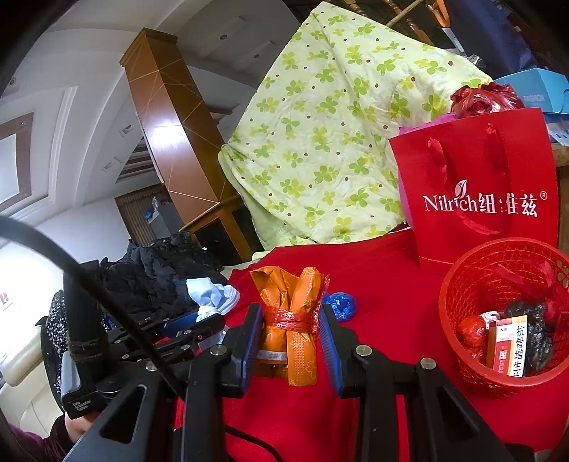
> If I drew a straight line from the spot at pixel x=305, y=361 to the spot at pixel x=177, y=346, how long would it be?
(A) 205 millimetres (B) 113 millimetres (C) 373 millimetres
B
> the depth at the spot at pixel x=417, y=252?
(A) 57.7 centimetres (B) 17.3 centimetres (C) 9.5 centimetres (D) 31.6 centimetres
A
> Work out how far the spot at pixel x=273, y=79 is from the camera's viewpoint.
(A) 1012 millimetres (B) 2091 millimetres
A
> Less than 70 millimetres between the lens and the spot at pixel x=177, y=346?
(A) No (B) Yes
A
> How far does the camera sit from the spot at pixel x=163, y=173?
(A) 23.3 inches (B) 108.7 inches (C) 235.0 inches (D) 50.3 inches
D
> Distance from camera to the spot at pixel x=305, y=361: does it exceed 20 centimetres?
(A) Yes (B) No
B
